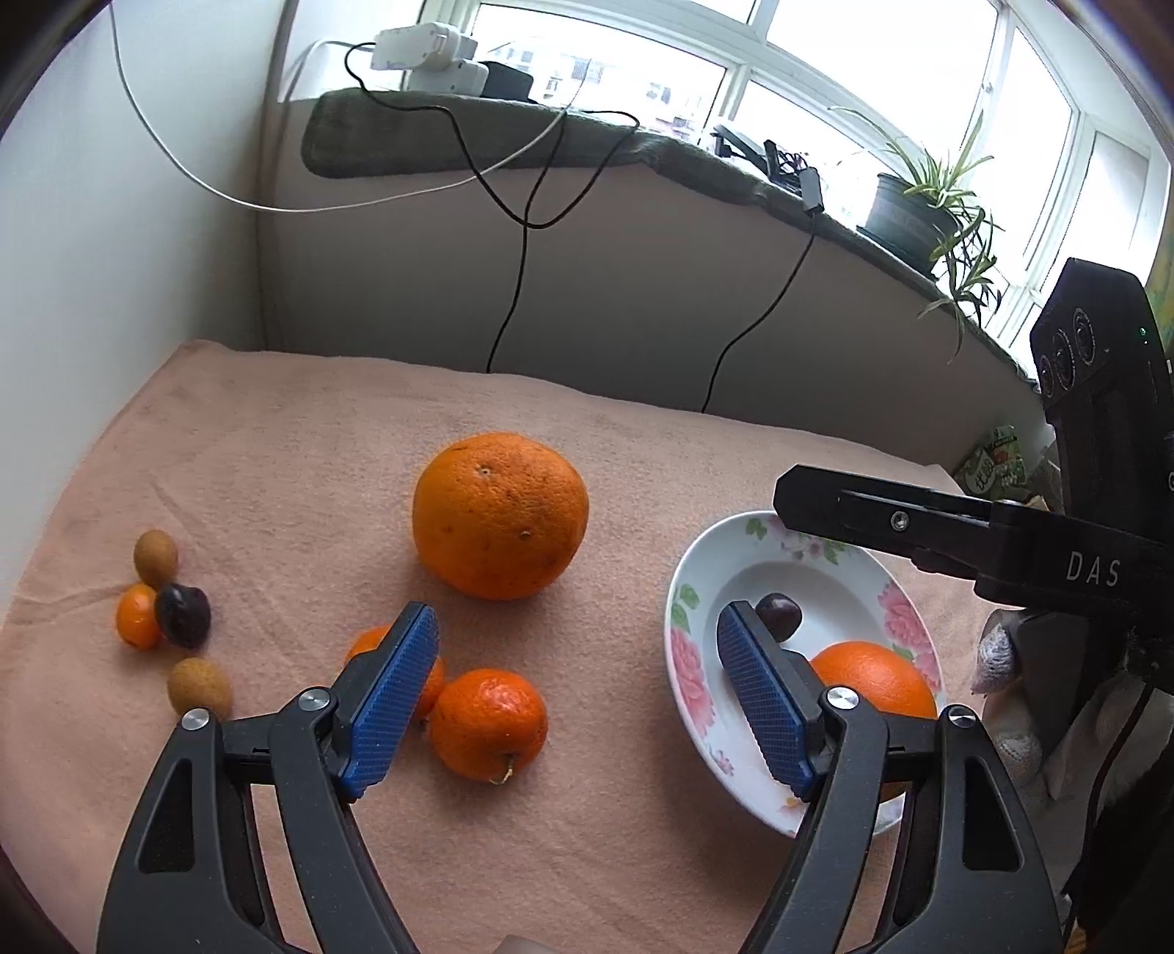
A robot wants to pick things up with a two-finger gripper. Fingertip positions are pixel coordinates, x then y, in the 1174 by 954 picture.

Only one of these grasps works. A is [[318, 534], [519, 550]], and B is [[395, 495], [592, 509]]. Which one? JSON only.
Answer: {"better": "B", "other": "finger_hits_object"}

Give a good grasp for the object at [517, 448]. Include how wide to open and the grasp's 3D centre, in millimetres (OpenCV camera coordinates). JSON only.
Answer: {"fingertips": [[393, 506], [598, 546]], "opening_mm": 90, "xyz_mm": [-35, 16, 188]}

